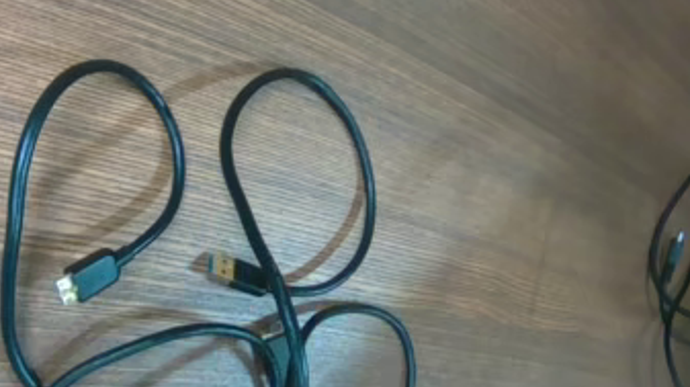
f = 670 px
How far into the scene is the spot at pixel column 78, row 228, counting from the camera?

0.282 m

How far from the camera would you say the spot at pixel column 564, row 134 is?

0.526 m

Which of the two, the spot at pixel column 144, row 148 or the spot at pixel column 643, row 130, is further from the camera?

the spot at pixel column 643, row 130

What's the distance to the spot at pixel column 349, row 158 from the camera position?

0.383 m

